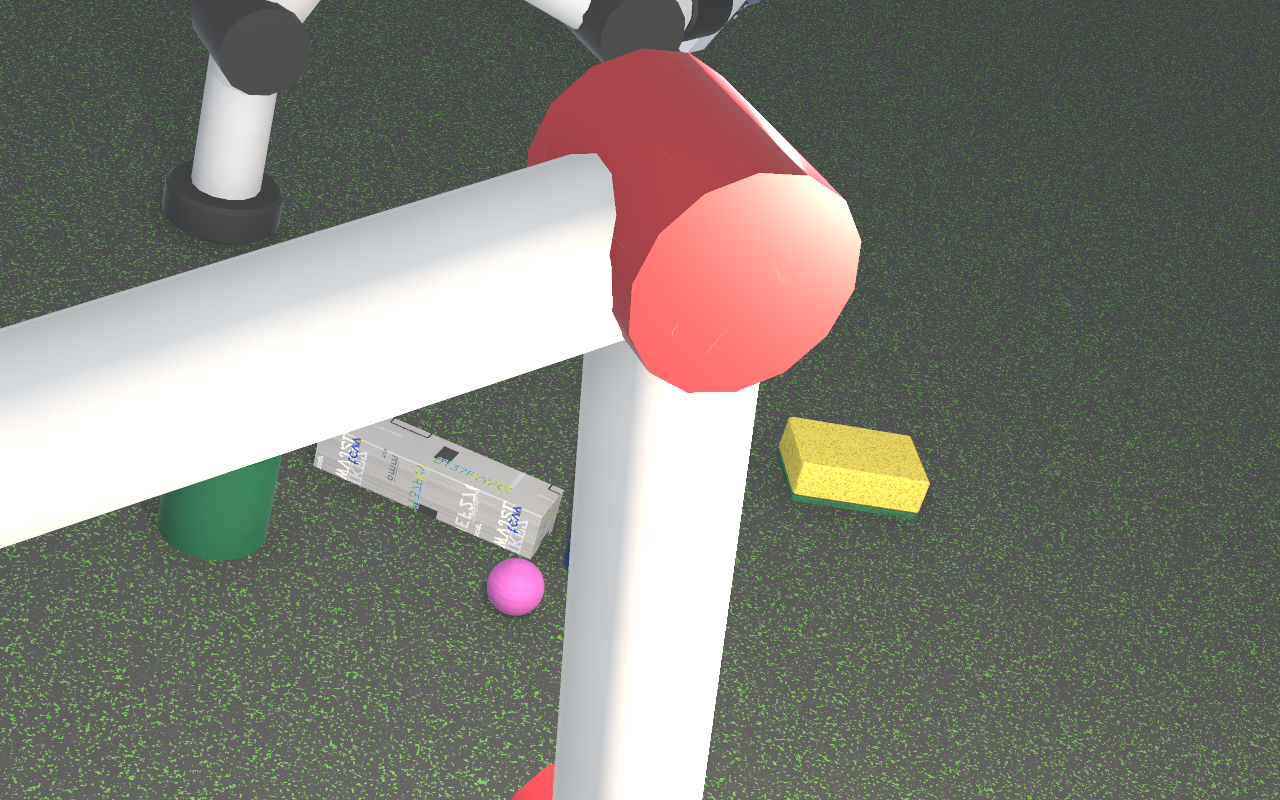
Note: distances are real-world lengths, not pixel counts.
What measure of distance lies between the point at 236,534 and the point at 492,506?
7.41 inches

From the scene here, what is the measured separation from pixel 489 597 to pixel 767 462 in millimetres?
352

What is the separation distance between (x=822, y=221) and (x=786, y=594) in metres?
0.816

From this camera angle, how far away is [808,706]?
1317mm

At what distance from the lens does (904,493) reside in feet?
5.062

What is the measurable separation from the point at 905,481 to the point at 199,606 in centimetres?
58.8

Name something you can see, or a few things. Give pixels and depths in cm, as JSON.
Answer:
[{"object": "ball", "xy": [515, 586], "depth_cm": 129.3}]

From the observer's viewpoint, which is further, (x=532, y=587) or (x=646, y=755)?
(x=532, y=587)

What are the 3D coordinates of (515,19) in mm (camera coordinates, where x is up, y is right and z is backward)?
(461, -151, -2296)

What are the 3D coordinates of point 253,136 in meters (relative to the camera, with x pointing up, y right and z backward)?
(0.226, -0.331, -1.624)

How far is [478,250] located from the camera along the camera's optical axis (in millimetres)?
622

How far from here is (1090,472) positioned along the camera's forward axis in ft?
5.594

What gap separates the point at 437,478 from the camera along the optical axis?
1.374m

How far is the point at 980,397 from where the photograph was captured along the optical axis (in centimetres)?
177.3

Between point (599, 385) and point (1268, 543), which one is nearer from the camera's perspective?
point (599, 385)

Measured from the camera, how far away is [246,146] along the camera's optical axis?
162.7cm

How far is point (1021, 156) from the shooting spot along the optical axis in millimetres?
2344

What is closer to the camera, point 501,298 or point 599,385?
point 501,298
